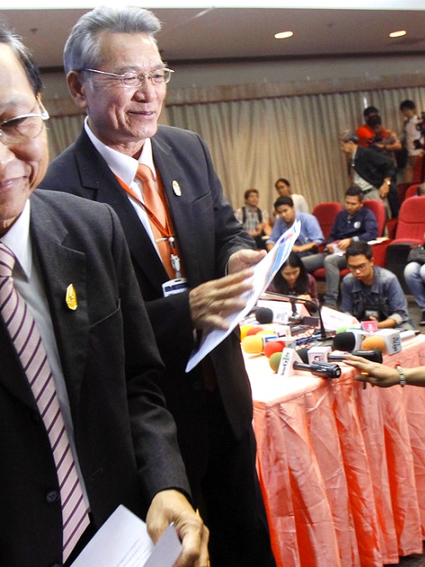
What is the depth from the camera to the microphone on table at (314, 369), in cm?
231.2
